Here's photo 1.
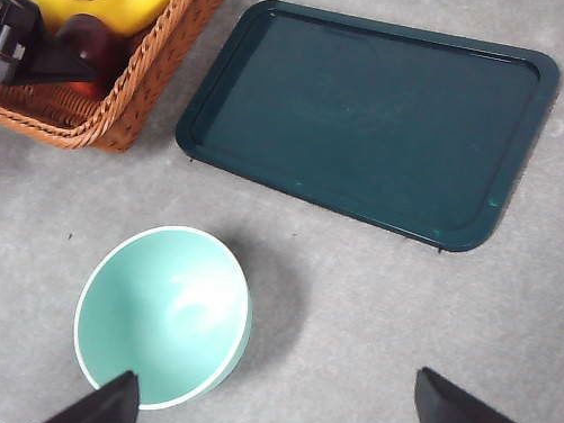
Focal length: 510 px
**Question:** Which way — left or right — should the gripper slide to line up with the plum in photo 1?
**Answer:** left

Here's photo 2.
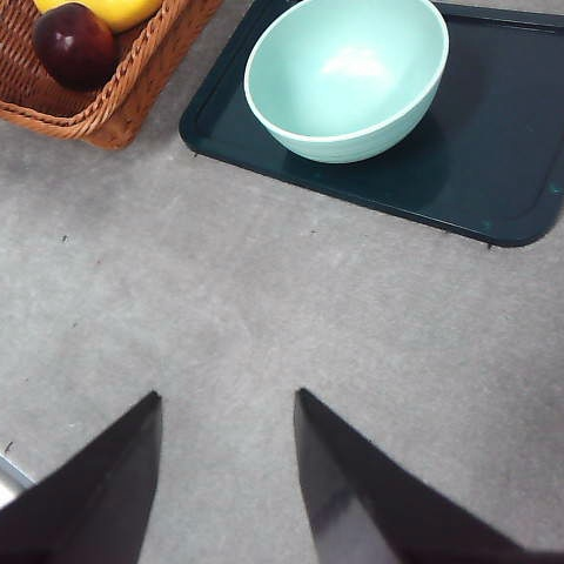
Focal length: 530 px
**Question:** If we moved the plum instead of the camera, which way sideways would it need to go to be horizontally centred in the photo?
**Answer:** right

